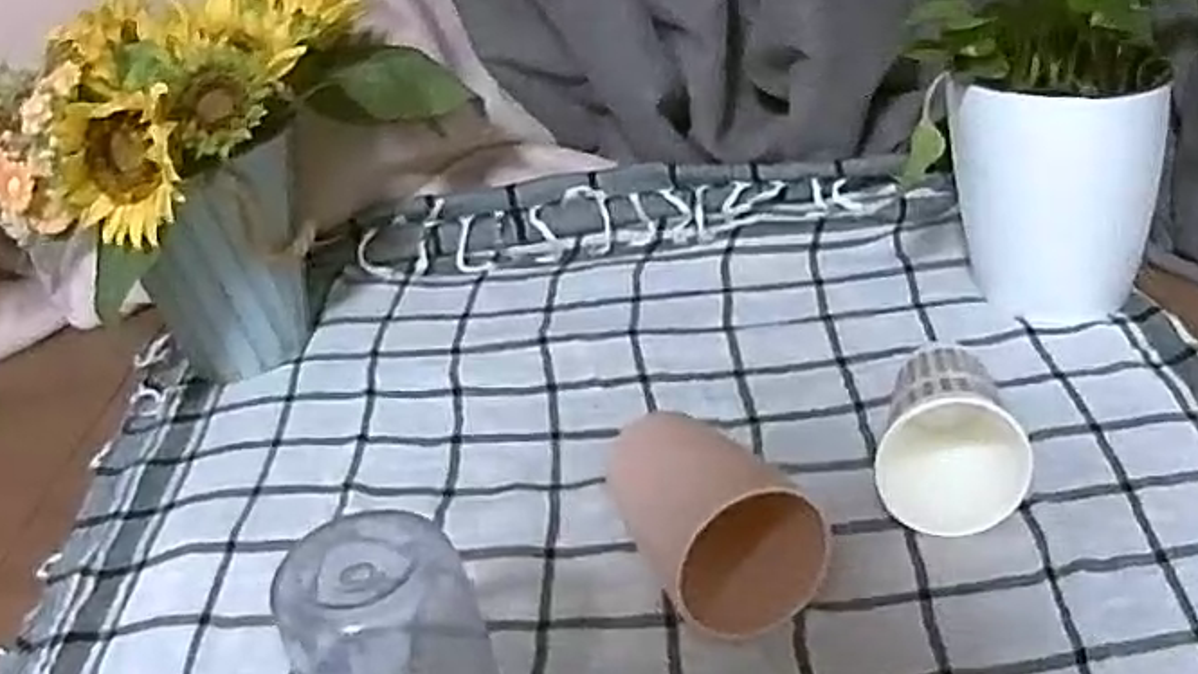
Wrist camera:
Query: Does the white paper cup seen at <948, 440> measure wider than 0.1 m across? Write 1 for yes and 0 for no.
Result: 0
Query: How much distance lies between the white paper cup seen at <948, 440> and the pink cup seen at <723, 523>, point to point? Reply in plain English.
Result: Measured in 3D, the distance from the white paper cup seen at <948, 440> to the pink cup seen at <723, 523> is 0.112 m.
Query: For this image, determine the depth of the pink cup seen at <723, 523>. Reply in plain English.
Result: The camera depth at the pink cup seen at <723, 523> is 0.492 m.
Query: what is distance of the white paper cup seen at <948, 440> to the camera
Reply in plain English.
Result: From where the picture was taken, the white paper cup seen at <948, 440> is about 0.510 m away.
